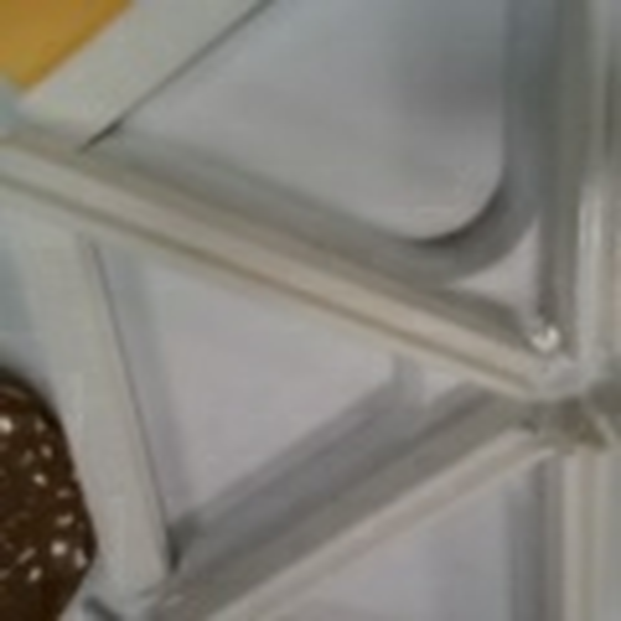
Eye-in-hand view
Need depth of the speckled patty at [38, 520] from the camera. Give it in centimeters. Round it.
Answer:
15 cm.
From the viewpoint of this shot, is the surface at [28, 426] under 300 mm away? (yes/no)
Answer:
Yes.
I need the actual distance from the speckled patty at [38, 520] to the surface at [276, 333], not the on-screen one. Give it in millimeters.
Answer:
58 mm.
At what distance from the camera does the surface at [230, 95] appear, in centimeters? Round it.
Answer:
12 cm.
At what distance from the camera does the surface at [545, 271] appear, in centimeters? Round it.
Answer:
12 cm.
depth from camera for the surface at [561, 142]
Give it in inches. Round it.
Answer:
5 in.
